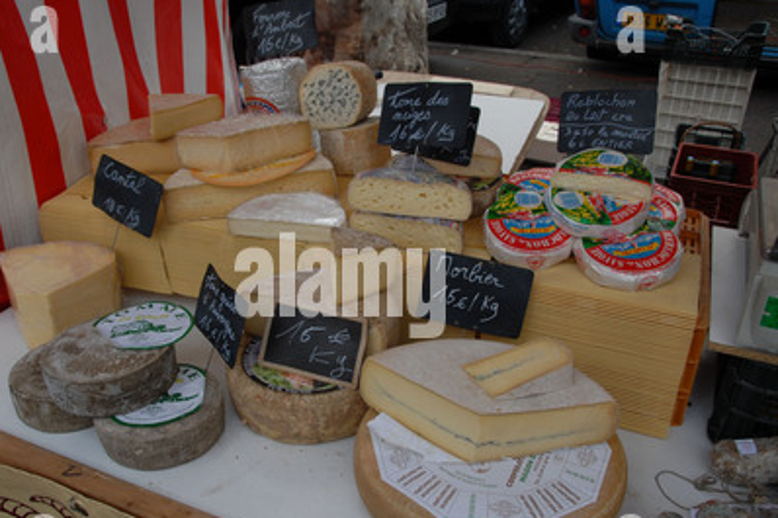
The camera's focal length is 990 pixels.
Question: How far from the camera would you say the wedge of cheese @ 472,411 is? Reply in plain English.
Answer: Measured from the camera, the wedge of cheese @ 472,411 is 1.27 m away.

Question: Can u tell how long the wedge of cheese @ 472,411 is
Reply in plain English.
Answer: Judging from the image, the wedge of cheese @ 472,411 is about 0.34 m long.

